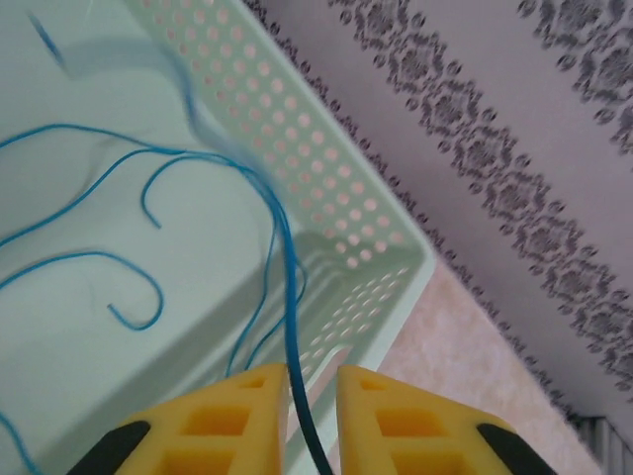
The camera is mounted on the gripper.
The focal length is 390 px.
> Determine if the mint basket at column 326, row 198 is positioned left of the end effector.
no
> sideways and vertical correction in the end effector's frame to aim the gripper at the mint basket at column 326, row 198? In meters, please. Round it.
You'd move 0.01 meters to the right and 0.03 meters down.
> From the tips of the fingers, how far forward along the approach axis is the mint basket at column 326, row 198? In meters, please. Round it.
0.20 meters or so.
